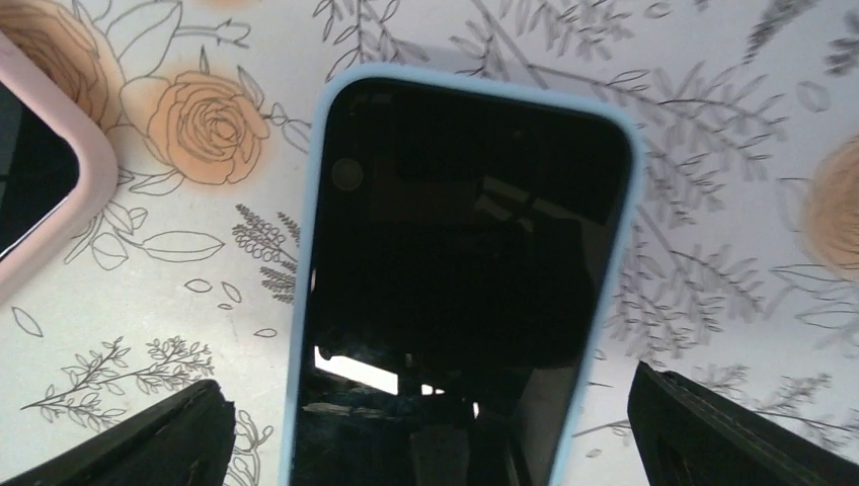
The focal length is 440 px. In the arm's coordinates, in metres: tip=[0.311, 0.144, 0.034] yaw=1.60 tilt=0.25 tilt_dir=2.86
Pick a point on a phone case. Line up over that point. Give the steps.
Phone case: at (25, 80)
Spot straight below the gripper: (434, 351)
Gap right in the picture ≈ -0.086 m
Gap up in the picture ≈ 0.071 m
Picture right, in the arm's axes = (cos(yaw), sin(yaw)) = (cos(1.60), sin(1.60)) = (-0.029, 1.000)
Picture up, in the arm's axes = (-sin(yaw), cos(yaw)) = (-1.000, -0.029)
Move = gap right × picture right + gap up × picture up = -0.086 × (-0.029, 1.000) + 0.071 × (-1.000, -0.029) = (-0.069, -0.088) m
New position = tip + move = (0.311, 0.144) + (-0.069, -0.088) = (0.242, 0.056) m
Length of the move = √((-0.069)² + (-0.088)²) = 0.112 m
Lined up before the move (within 0.02 m)? 0.112 ≥ 0.02, so no
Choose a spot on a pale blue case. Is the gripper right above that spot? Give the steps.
Pale blue case: at (472, 85)
Spot straight below the gripper: (434, 351)
Gap right in the picture ≈ 0.010 m
Gap up in the picture ≈ 0.069 m
Picture right, in the arm's axes = (cos(yaw), sin(yaw)) = (cos(1.60), sin(1.60)) = (-0.029, 1.000)
Picture up, in the arm's axes = (-sin(yaw), cos(yaw)) = (-1.000, -0.029)
Move = gap right × picture right + gap up × picture up = 0.010 × (-0.029, 1.000) + 0.069 × (-1.000, -0.029) = (-0.069, 0.008) m
New position = tip + move = (0.311, 0.144) + (-0.069, 0.008) = (0.242, 0.152) m
Length of the move = √((-0.069)² + 0.008²) = 0.069 m
Lined up (within 0.02 m)? 0.069 ≥ 0.02, so no
